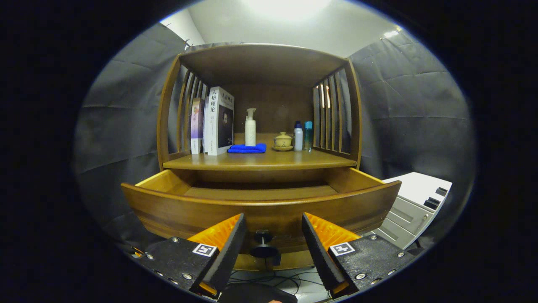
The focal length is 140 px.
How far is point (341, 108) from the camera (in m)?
0.41
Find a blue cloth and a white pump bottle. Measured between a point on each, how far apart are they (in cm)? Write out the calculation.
Blue cloth: pixel (238, 148), depth ≈ 50.1 cm
White pump bottle: pixel (249, 122), depth ≈ 53.7 cm
Offset across the image ≈ 12.9 cm
Depth offset = 53.7 − 50.1 = 3.6 cm
Straight-line distance = √(offset across the image² + depth offset²) = √(12.9² + 3.6²) = 13.4 cm
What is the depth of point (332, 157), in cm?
41.8
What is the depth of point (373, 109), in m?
0.90
